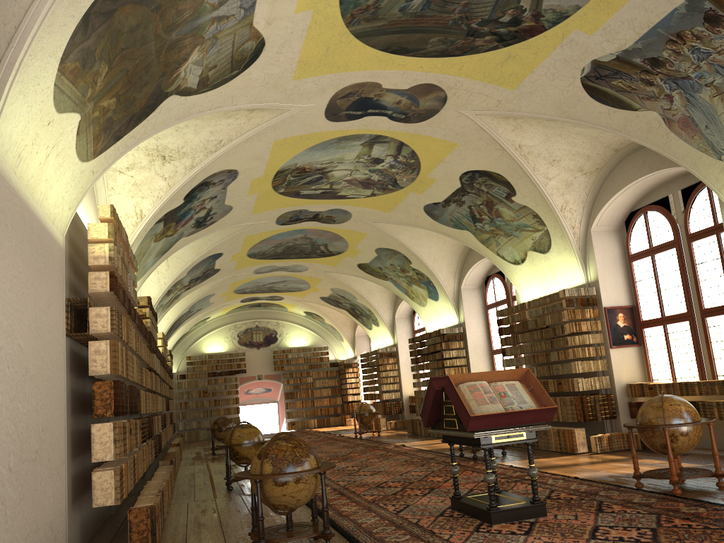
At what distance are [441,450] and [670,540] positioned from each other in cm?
1160

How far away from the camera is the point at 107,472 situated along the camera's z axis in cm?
821

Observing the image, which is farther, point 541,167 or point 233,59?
point 541,167

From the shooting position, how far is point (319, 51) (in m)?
10.1

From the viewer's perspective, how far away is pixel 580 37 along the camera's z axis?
1010 cm

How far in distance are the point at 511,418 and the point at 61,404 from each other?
18.4 feet

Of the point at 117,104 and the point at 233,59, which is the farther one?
the point at 233,59

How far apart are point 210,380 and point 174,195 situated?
25.2 m

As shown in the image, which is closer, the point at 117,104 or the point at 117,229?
the point at 117,104

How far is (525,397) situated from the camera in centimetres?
834

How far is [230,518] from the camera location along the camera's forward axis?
1033 cm

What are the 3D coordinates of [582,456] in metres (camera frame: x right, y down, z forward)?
(4.90, 3.83, 13.94)

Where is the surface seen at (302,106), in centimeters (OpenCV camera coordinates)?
(-113, -337, 1189)

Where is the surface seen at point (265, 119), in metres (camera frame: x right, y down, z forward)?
(-1.84, -3.15, 11.97)

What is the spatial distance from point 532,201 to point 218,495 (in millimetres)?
9922

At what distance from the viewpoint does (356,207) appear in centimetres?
1918

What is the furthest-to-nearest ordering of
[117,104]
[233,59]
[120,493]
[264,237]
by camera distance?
1. [264,237]
2. [233,59]
3. [120,493]
4. [117,104]

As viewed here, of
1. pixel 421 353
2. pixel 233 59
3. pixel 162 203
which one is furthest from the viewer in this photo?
pixel 421 353

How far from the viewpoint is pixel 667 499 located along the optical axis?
8.57 m

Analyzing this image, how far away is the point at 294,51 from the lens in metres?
9.78

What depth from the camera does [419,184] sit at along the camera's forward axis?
16876 mm

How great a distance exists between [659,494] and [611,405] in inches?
231

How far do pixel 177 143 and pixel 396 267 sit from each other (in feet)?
43.7
